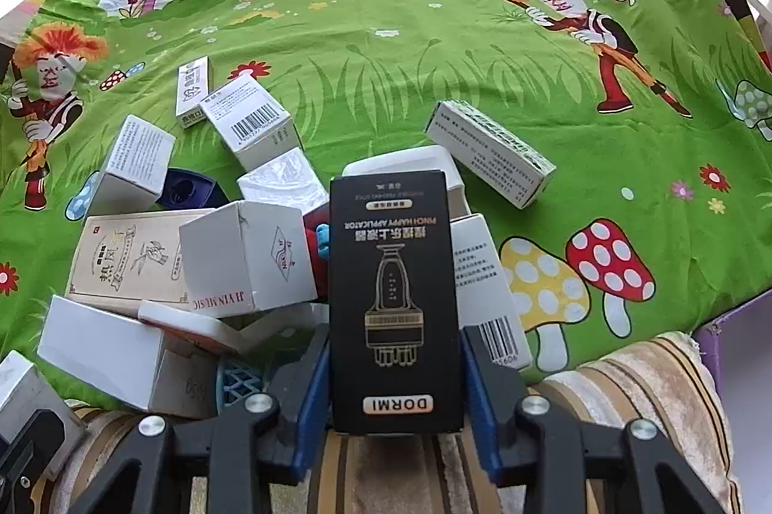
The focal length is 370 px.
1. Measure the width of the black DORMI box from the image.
3.7 cm
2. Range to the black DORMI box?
10.3 cm
